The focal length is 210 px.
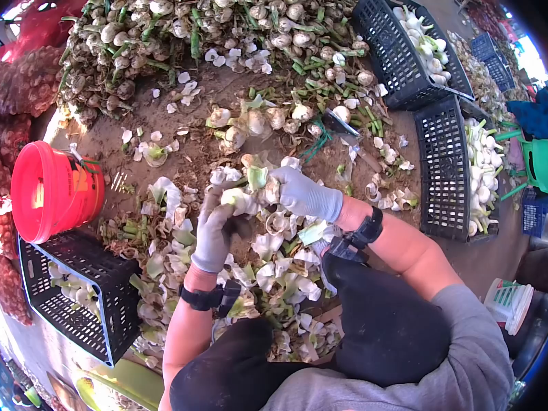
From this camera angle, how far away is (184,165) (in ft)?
1.670

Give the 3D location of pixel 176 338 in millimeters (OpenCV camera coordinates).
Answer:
(-154, 216, 264)

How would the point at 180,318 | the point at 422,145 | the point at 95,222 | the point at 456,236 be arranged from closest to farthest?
the point at 180,318
the point at 456,236
the point at 95,222
the point at 422,145

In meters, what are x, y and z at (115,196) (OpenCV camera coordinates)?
(-0.459, -0.030, 0.484)

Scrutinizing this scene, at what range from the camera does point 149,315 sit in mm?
462

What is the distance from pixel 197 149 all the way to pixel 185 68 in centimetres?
26.2

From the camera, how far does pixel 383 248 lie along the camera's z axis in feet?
0.981

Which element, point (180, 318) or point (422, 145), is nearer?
point (180, 318)

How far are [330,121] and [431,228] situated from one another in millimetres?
450

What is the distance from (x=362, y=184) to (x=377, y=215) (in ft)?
0.977

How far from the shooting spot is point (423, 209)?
0.568 m

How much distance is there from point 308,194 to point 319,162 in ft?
0.951

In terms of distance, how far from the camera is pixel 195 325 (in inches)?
10.91

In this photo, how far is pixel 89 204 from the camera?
0.406m

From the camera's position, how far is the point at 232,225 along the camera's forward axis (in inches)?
14.15

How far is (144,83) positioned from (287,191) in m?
0.549

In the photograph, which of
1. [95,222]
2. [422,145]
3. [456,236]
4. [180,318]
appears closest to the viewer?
[180,318]

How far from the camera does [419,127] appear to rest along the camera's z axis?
54.7 centimetres

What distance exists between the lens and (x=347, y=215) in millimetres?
301

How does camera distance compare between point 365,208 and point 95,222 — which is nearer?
point 365,208

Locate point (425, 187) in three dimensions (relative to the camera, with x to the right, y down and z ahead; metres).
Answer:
(0.503, -0.064, 0.559)

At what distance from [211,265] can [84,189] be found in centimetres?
41.3

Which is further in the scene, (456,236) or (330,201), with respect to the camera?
(456,236)
